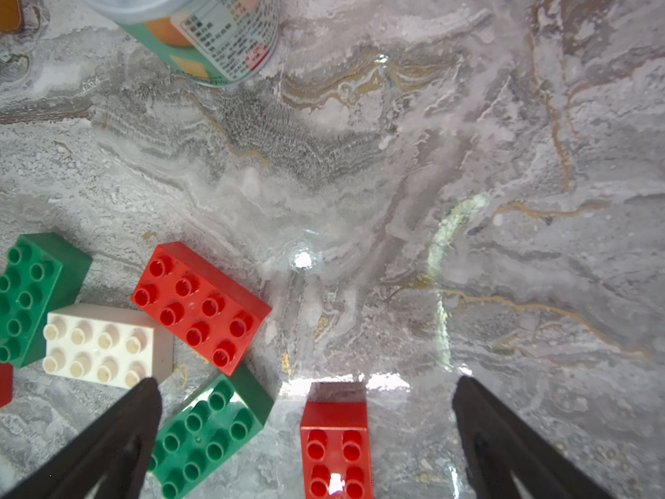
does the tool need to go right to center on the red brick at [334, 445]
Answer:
Yes
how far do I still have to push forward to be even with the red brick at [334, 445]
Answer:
0.020 metres
